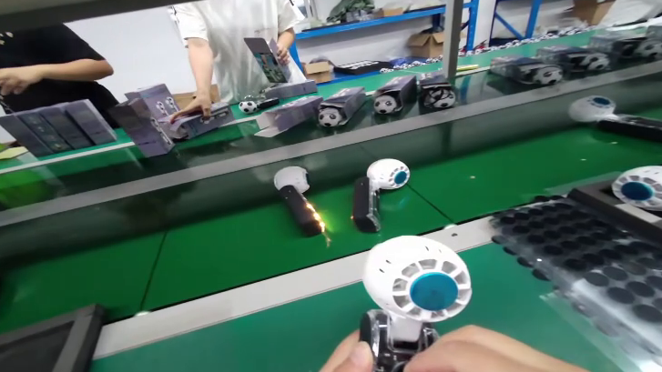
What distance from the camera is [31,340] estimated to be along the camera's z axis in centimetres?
29.6

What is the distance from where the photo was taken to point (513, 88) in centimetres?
98.7

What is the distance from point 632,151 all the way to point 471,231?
1.225ft

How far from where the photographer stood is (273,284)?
34.1 cm

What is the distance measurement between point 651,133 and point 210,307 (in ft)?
2.559

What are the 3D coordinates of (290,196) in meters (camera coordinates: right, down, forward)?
(-0.063, 0.019, 0.438)

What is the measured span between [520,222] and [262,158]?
2.877 feet

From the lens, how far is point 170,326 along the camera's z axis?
300mm

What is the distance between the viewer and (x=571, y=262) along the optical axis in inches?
12.22

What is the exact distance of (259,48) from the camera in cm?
88.5

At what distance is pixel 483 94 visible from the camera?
153.17 inches

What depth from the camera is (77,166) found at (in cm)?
96.9

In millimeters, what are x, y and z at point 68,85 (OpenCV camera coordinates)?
(-1118, -567, 1089)

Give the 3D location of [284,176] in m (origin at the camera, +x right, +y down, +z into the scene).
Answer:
(-0.079, -0.023, 0.474)

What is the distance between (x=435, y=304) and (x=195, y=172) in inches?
35.59

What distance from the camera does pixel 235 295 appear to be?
1.080 ft

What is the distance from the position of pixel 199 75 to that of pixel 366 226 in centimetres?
91.3
